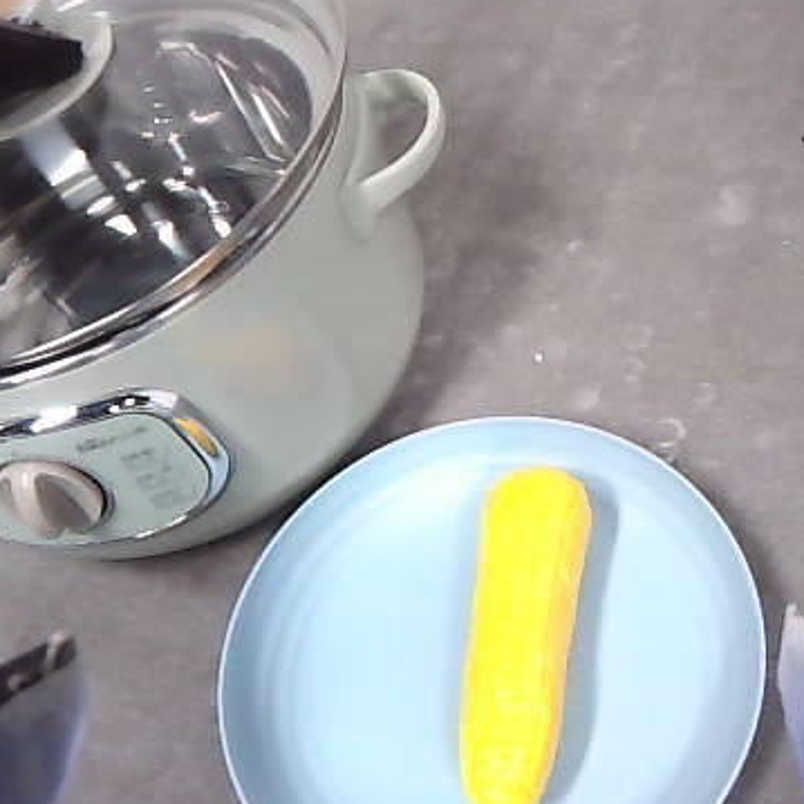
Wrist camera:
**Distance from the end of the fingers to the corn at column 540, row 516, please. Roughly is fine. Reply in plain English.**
The fingertips are 244 mm from the corn at column 540, row 516.

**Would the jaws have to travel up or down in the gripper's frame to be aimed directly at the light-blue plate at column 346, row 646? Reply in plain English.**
In the end effector's frame, pointing straight at the light-blue plate at column 346, row 646 requires the gripper to move down.

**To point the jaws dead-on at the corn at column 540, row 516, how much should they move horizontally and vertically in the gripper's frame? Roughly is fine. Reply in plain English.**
The sideways and vertical offset from the gripper's axis to the corn at column 540, row 516 is 38 mm right and 80 mm down.

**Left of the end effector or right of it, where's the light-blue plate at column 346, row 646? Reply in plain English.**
Confirmed: left.

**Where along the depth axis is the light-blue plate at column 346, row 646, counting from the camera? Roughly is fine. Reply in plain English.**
398 mm or so.

